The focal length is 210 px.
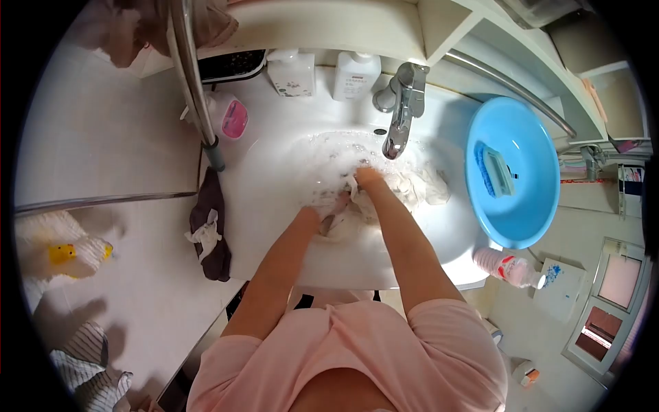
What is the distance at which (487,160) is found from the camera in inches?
16.23

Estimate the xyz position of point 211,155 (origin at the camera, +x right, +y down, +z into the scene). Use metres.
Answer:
(-0.222, -0.095, 0.319)

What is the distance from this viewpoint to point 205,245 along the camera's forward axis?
38.2cm

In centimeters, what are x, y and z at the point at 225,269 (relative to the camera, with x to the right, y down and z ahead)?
(-25.1, 13.7, 41.5)

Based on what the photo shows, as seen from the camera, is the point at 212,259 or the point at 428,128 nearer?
the point at 212,259

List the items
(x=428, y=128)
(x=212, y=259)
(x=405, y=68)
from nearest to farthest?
1. (x=405, y=68)
2. (x=212, y=259)
3. (x=428, y=128)

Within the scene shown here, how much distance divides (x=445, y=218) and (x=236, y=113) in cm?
57.2

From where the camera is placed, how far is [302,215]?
44.7 cm

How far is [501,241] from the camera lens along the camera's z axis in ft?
1.139

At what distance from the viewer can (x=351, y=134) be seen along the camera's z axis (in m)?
0.476

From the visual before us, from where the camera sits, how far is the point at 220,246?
1.325ft

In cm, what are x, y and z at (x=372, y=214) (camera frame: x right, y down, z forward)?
(9.0, 1.4, 51.5)

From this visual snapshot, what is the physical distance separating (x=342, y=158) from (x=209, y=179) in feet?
1.012

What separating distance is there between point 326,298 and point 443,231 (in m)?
0.386

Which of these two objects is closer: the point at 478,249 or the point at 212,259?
the point at 212,259

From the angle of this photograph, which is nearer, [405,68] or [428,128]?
[405,68]

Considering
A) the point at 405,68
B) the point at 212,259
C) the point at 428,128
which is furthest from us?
the point at 428,128

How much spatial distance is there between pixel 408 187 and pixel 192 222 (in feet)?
1.766

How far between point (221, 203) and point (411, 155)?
0.457m

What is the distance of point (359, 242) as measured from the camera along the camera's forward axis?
0.504 metres

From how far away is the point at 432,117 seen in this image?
43.6 cm

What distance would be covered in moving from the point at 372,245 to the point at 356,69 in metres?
0.385

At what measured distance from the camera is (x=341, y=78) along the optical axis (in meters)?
0.302
